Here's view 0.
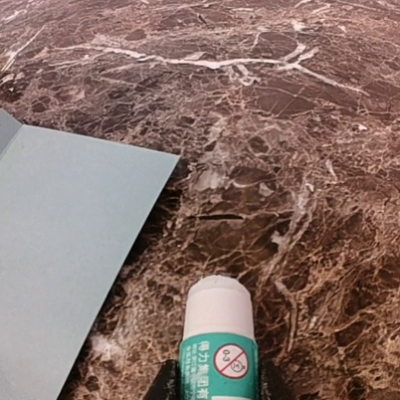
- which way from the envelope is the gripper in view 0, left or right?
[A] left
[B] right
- B
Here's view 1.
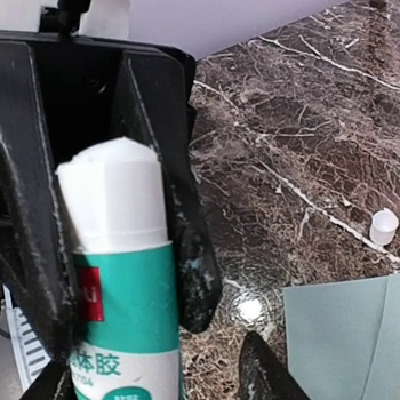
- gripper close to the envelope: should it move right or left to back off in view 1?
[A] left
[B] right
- A
